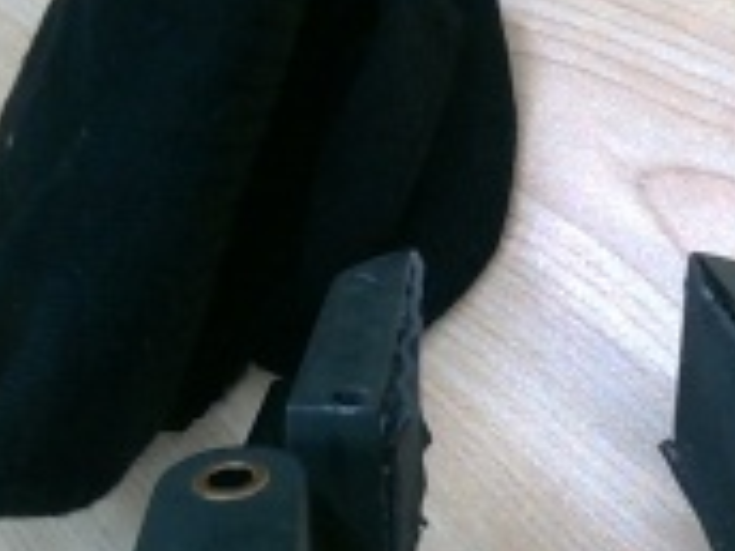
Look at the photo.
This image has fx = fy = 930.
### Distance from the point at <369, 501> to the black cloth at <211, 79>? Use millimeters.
~67 mm.

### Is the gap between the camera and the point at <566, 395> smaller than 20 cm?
Yes.

